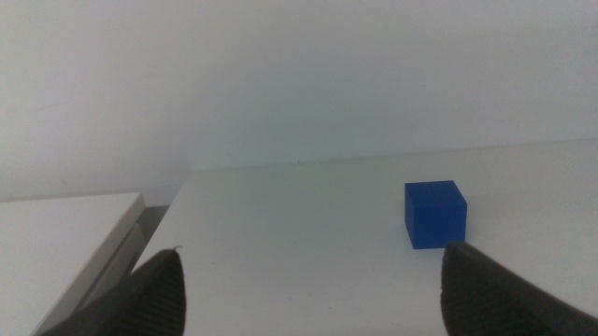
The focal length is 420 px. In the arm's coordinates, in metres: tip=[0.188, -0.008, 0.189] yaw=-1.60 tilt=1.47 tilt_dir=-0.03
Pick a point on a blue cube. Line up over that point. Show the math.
Blue cube: pixel (436, 214)
Where the gripper would land: below the image
Error right in the image: about 0.120 m
Error up in the image: about 0.244 m
Image right, in the arm's axes = (cos(yaw), sin(yaw)) = (cos(-1.60), sin(-1.60)) = (-0.029, -1.000)
Image up, in the arm's axes = (-sin(yaw), cos(yaw)) = (1.000, -0.029)
Move = error right * image right + error up * image up = 0.120 * (-0.029, -1.000) + 0.244 * (1.000, -0.029) = (0.241, -0.127) m
Target = tip + move = (0.188, -0.008) + (0.241, -0.127) = (0.429, -0.135) m
Distance to move = sqrt(0.241^2 + (-0.127)^2) = 0.272 m
Lined up before the move (within 0.02 m)? 0.272 >= 0.02, so no
